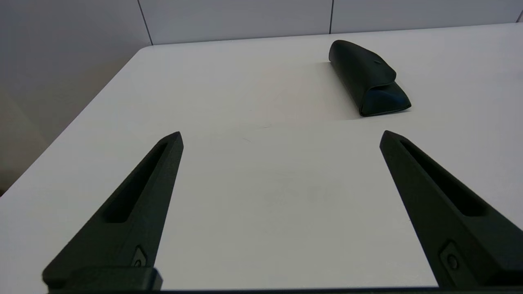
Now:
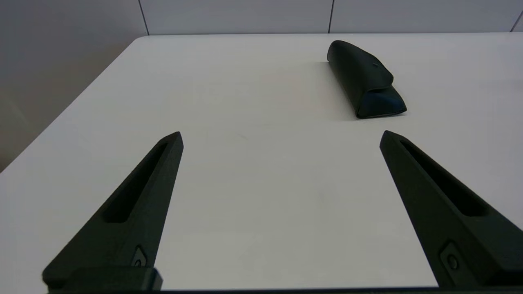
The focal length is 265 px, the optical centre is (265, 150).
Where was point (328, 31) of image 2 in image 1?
[329, 31]
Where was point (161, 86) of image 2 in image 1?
[165, 93]
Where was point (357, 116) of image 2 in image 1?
[360, 115]
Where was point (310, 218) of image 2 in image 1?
[316, 217]
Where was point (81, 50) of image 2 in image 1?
[88, 61]
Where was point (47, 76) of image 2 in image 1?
[56, 88]
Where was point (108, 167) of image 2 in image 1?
[115, 173]
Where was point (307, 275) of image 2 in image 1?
[315, 274]
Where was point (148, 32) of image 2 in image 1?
[151, 42]
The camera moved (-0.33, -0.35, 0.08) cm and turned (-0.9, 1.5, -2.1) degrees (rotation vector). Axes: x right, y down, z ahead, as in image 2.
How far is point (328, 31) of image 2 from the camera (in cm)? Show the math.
Same point in image 1: (329, 31)
Lens distortion: small
Without the rotation = (329, 31) rotated by (0.9, -1.5, 2.1) degrees = (327, 29)
Disparity in y = 29 − 31 = -2 px, too small to triangulate
Depth ≈ 58.8 cm
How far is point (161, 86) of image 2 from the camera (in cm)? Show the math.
Same point in image 1: (165, 93)
Lens distortion: small
Without the rotation = (165, 93) rotated by (0.9, -1.5, 2.1) degrees = (159, 84)
Disparity in x = 159 − 161 = -2 px, too small to triangulate
Depth ≈ 41.4 cm
